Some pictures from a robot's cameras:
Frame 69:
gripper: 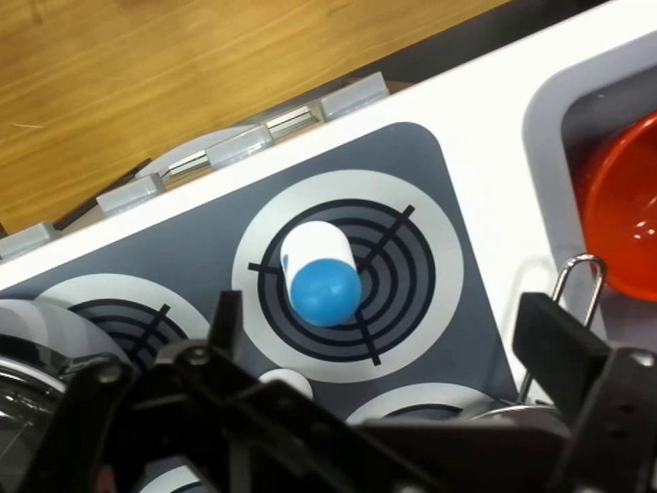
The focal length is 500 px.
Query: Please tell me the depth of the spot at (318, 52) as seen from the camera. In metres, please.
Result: 0.700 m
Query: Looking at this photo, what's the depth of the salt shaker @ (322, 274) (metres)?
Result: 0.197 m
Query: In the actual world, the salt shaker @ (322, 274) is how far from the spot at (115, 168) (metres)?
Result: 0.634 m
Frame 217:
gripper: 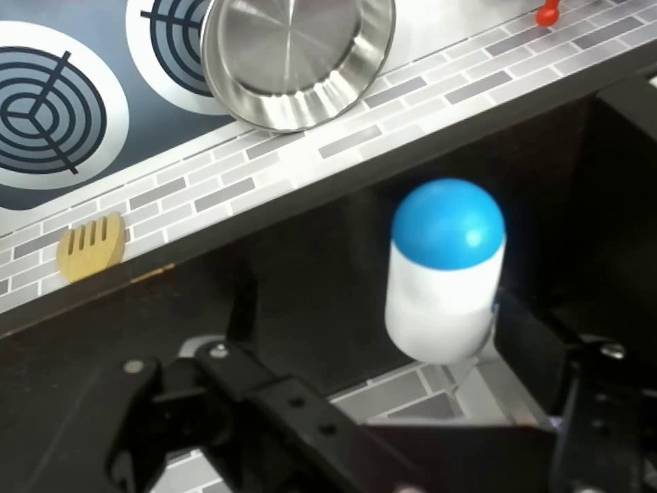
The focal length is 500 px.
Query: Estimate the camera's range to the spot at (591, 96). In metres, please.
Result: 0.141 m
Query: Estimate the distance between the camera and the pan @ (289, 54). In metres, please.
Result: 0.324 m
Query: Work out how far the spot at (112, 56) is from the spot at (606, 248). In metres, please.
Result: 0.277 m
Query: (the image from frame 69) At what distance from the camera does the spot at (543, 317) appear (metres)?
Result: 0.148 m
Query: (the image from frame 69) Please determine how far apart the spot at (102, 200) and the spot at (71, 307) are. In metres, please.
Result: 0.069 m
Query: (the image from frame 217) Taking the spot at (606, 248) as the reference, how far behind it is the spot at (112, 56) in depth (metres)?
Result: 0.126 m
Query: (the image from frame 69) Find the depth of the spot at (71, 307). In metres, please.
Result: 0.250 m
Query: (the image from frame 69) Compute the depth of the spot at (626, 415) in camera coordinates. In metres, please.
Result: 0.094 m
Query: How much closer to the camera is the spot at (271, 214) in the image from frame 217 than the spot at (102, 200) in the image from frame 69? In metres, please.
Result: 0.149 m
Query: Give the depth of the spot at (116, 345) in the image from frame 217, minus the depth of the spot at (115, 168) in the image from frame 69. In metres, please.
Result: -0.579 m
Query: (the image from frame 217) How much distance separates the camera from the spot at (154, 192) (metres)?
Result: 0.342 m
